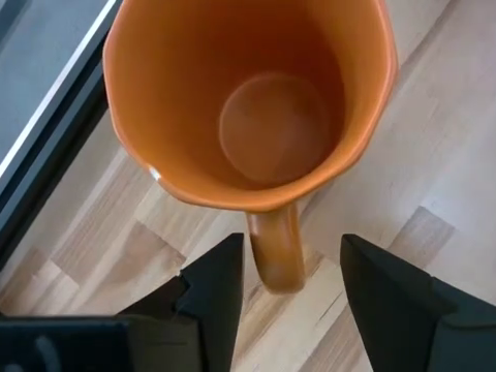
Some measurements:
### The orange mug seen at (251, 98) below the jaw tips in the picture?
no

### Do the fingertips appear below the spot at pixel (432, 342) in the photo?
no

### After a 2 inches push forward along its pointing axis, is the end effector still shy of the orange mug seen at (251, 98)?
yes

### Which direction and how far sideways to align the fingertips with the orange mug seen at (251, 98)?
left: 0.7 inches

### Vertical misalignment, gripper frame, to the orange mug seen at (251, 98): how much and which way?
up: 1.5 inches

